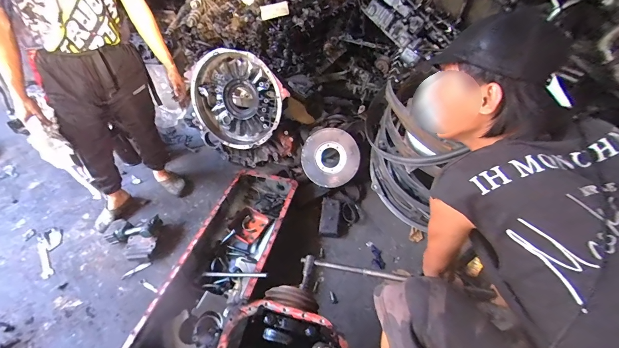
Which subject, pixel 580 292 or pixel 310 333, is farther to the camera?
pixel 310 333

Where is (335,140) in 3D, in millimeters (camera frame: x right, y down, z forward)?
(147, -189, 1639)

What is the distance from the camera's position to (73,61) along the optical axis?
3.456ft

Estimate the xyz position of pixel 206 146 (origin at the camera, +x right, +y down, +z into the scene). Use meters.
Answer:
(-0.673, -0.179, 1.916)

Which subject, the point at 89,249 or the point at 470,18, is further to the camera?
the point at 470,18

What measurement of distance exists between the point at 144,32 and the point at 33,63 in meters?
0.392

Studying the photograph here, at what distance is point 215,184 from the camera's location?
68.83 inches

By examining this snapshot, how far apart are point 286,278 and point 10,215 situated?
161.2cm

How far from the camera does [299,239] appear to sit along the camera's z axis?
158.7 cm

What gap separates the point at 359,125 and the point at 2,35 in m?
1.483

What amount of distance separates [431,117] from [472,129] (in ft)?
1.546

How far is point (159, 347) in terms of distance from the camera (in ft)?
3.666

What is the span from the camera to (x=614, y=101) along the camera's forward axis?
1.175 metres

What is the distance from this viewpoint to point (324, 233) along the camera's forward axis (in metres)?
1.606

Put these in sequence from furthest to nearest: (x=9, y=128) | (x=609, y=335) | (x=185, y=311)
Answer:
(x=9, y=128) → (x=185, y=311) → (x=609, y=335)

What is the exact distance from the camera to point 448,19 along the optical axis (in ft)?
6.242

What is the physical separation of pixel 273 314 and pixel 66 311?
116.7 cm

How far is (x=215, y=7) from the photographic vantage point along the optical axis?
6.152ft

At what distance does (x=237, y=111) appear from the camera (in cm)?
173.7

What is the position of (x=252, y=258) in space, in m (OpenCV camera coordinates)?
(-0.284, 0.422, 1.462)

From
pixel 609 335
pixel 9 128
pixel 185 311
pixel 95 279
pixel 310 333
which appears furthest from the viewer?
pixel 9 128

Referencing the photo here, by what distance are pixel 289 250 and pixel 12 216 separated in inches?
62.52

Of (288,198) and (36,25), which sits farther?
(288,198)
